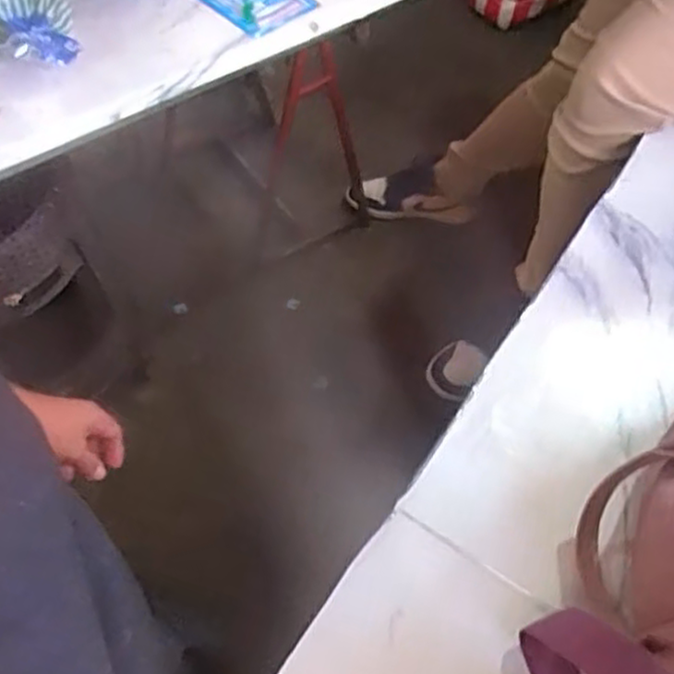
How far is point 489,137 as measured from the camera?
1555 millimetres

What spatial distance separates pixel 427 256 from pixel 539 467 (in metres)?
1.001

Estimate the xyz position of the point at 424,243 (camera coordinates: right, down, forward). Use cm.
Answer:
(19.2, -20.7, 163.2)

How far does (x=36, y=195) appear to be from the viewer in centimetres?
99.6

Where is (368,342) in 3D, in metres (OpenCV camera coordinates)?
(0.069, 0.010, 1.608)

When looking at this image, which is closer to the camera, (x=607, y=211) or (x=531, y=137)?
(x=607, y=211)

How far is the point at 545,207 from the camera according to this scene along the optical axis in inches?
42.99

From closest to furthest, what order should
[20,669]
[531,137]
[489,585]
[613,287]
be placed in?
[20,669], [489,585], [613,287], [531,137]

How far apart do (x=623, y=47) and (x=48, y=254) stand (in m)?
0.784

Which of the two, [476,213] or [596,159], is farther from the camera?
[476,213]

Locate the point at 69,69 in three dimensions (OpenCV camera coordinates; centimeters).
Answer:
(-32.8, -32.8, 88.7)

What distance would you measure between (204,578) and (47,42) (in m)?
1.051

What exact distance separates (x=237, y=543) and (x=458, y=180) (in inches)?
35.30

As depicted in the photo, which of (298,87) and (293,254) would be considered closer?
(298,87)

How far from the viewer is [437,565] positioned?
611 mm

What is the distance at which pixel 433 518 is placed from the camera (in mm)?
628

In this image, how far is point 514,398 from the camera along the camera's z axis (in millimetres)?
707

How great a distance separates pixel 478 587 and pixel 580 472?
147 mm

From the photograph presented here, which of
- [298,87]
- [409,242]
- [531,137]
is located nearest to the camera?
[298,87]

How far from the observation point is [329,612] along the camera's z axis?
23.42 inches

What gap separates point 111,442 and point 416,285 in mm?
1035

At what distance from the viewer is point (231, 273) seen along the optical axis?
5.500ft

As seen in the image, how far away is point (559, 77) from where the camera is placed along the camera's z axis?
135.3cm
